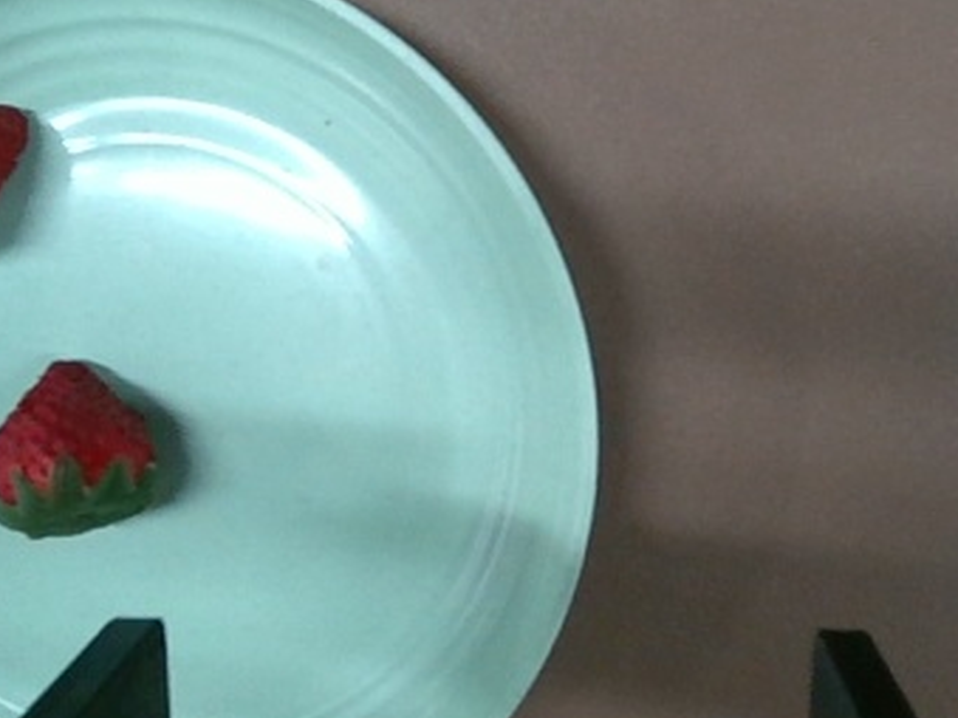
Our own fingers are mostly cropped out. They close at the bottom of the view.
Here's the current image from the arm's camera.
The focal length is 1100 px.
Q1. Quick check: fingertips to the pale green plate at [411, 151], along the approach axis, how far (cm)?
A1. ~6.7cm

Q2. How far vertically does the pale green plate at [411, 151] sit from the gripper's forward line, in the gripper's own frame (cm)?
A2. up by 8.2cm

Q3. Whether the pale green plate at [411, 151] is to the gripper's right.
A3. no

